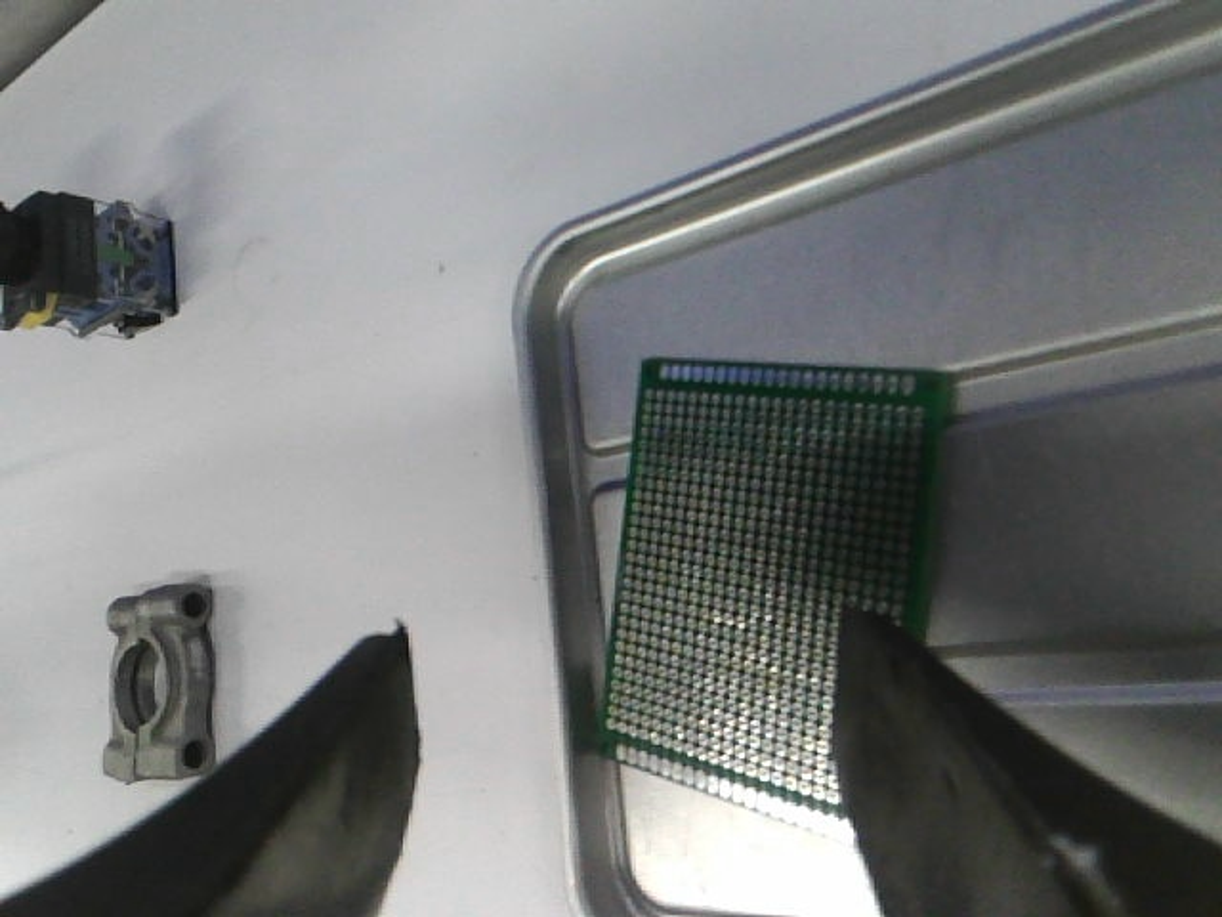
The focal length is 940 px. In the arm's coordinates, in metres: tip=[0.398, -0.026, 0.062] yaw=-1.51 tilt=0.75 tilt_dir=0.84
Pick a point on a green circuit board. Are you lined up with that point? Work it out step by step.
Green circuit board: at (778, 511)
Spot straight below the gripper: (808, 657)
Offset right in the image ≈ -0.004 m
Offset up in the image ≈ 0.025 m
Image right, in the arm's axes = (cos(yaw), sin(yaw)) = (cos(-1.51), sin(-1.51)) = (0.061, -0.998)
Image up, in the arm's axes = (-sin(yaw), cos(yaw)) = (0.998, 0.061)
Move = offset right × image right + offset up × image up = -0.004 × (0.061, -0.998) + 0.025 × (0.998, 0.061) = (0.025, 0.006) m
Target = tip + move = (0.398, -0.026) + (0.025, 0.006) = (0.423, -0.020) m
Length of the move = √(0.025² + 0.006²) = 0.026 m
Lined up (within 0.02 m)? 0.026 ≥ 0.02, so no
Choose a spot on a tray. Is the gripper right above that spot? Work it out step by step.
Tray: at (1003, 224)
Spot straight below the gripper: (808, 657)
Offset right in the image ≈ 0.036 m
Offset up in the image ≈ 0.069 m
Image right, in the arm's axes = (cos(yaw), sin(yaw)) = (cos(-1.51), sin(-1.51)) = (0.061, -0.998)
Image up, in the arm's axes = (-sin(yaw), cos(yaw)) = (0.998, 0.061)
Move = offset right × image right + offset up × image up = 0.036 × (0.061, -0.998) + 0.069 × (0.998, 0.061) = (0.071, -0.032) m
Target = tip + move = (0.398, -0.026) + (0.071, -0.032) = (0.469, -0.058) m
Length of the move = √(0.071² + (-0.032)²) = 0.078 m
Lined up (within 0.02 m)? 0.078 ≥ 0.02, so no
